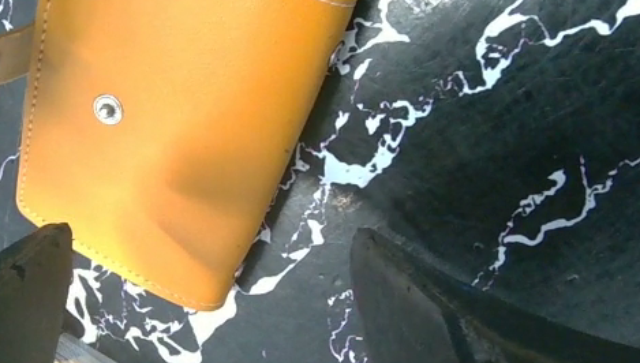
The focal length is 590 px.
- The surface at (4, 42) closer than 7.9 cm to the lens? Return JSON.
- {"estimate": false}
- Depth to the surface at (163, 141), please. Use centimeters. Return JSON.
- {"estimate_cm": 15.6}
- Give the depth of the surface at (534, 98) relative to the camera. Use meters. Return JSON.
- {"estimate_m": 0.141}
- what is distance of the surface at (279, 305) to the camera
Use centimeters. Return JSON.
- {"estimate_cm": 18.7}
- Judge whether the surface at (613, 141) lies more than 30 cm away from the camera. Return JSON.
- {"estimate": false}
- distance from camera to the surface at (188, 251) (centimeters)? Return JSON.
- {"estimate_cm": 17.1}
